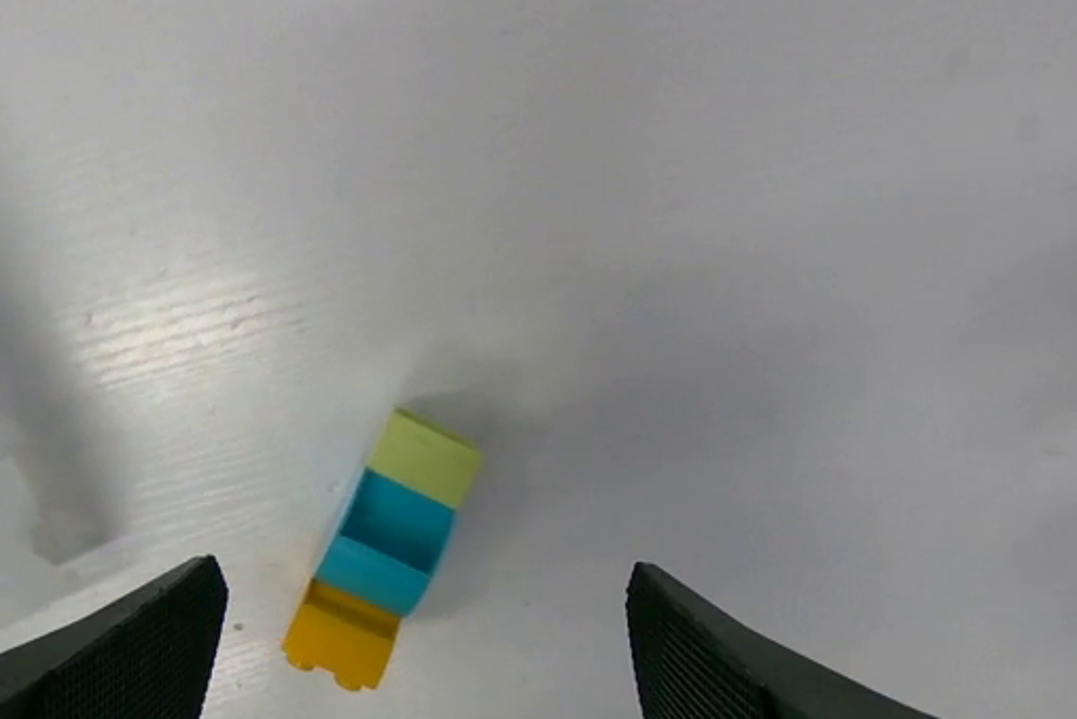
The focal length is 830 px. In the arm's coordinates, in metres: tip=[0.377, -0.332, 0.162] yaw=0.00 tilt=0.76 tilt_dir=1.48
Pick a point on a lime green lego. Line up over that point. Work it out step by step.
Lime green lego: at (418, 457)
Where the gripper would land: (411, 487)
Gap right in the picture ≈ 0.002 m
Gap up in the picture ≈ 0.009 m
Picture right, in the arm's axes = (cos(yaw), sin(yaw)) = (cos(0.00), sin(0.00)) = (1.000, 0.000)
Picture up, in the arm's axes = (-sin(yaw), cos(yaw)) = (0.000, 1.000)
Move = gap right × picture right + gap up × picture up = 0.002 × (1.000, 0.000) + 0.009 × (0.000, 1.000) = (0.002, 0.009) m
Goal = tip + move = (0.377, -0.332) + (0.002, 0.009) = (0.379, -0.323) m
Length of the move = √(0.002² + 0.009²) = 0.009 m
Lined up before moving (within 0.02 m)? 0.009 < 0.02, so yes
